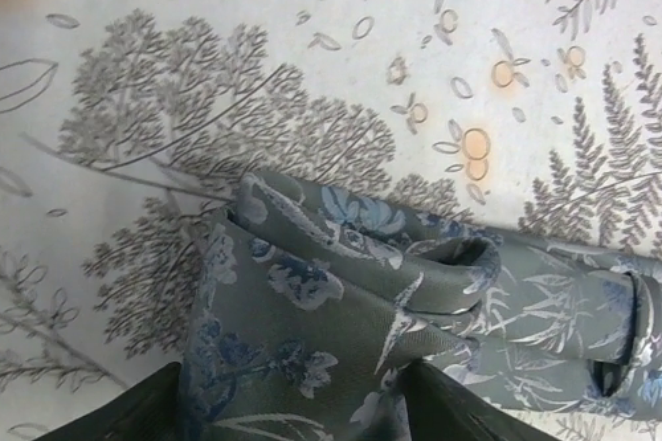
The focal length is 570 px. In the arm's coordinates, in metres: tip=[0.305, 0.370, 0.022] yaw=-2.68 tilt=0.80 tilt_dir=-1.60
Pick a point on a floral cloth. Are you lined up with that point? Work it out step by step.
Floral cloth: pixel (355, 286)
Where the gripper would land if it went straight down: (297, 377)
Error right in the image ≈ 0.003 m
Error up in the image ≈ 0.026 m
Image right, in the arm's axes = (cos(yaw), sin(yaw)) = (cos(-2.68), sin(-2.68)) = (-0.895, -0.445)
Image up, in the arm's axes = (-sin(yaw), cos(yaw)) = (0.445, -0.895)
Move = error right · image right + error up · image up = 0.003 · (-0.895, -0.445) + 0.026 · (0.445, -0.895) = (0.009, -0.025) m
New position = tip + move = (0.305, 0.370) + (0.009, -0.025) = (0.314, 0.345) m
Distance to move = √(0.009² + (-0.025)²) = 0.027 m
Lined up (within 0.02 m)? 0.027 ≥ 0.02, so no
